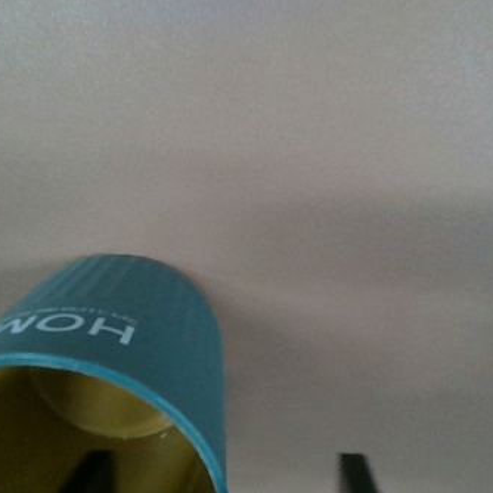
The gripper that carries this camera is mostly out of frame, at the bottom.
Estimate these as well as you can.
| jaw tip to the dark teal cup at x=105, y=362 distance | 6.7 centimetres |
